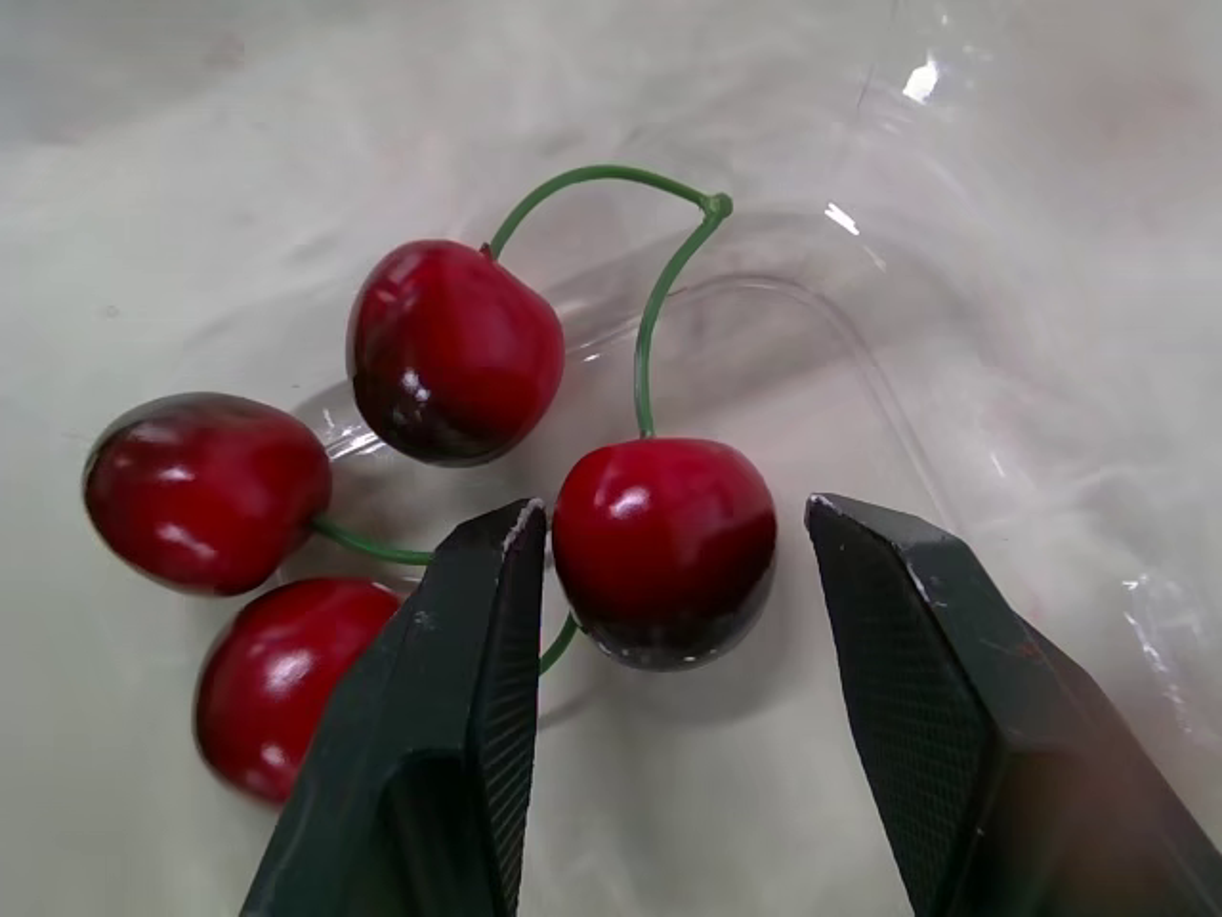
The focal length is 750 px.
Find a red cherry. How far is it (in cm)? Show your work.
Pixel: (205, 486)
Edge pixels: (113, 424), (294, 545)
Size in pixels = √((294 − 113)² + (545 − 424)²) = 218 px
Physical size ≈ 2.8 cm
Distance = focal length × physical size / size in pixels = 750 × 2.8 / 218 = 9.6 cm
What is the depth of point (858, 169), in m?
0.115
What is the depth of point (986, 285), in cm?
11.0
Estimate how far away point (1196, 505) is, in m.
0.100
